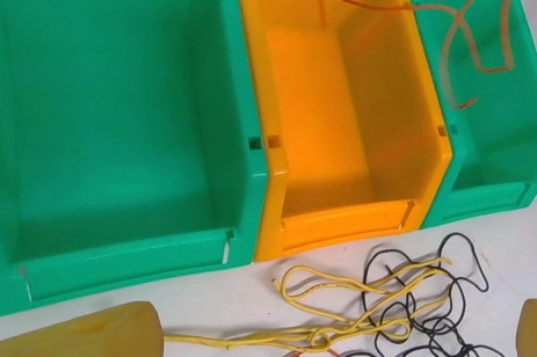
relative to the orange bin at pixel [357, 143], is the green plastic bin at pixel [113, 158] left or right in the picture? left
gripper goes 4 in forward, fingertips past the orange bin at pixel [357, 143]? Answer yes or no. no
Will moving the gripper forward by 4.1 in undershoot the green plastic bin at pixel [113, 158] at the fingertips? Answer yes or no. yes
